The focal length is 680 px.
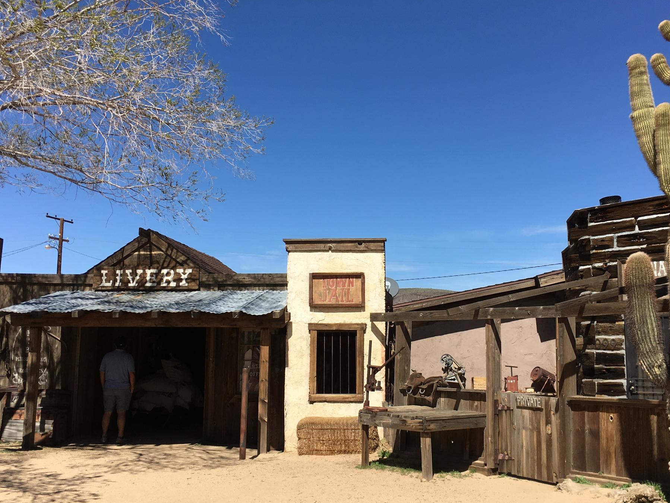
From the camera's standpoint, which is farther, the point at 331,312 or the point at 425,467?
the point at 331,312

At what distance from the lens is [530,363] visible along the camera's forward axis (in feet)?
42.4

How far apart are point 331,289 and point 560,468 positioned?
531 centimetres

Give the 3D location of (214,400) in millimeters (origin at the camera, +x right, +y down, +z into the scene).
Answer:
(-2361, 2906, 13394)

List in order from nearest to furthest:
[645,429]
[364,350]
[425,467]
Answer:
[645,429], [425,467], [364,350]

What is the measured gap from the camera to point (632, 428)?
797 centimetres

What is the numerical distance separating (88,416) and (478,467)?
8.25 meters

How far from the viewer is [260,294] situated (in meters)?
13.0

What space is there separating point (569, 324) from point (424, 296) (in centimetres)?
3045

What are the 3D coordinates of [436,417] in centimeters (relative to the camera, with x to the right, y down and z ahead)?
(139, 225, 920)

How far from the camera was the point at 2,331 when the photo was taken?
46.0 ft

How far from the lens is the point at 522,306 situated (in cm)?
1193

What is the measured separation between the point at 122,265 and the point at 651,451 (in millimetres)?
10191

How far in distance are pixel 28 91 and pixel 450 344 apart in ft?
29.5

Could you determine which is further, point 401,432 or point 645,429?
point 401,432

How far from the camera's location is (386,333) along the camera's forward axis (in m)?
12.2

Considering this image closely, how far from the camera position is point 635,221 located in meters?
9.97

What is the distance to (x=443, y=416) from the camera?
935 cm

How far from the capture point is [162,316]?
1168 cm

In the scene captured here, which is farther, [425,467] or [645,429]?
[425,467]

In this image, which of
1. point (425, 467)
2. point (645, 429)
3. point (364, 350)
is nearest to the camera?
point (645, 429)

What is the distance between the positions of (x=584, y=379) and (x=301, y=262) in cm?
530

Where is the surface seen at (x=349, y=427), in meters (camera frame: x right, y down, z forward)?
(0.26, 2.99, 11.58)
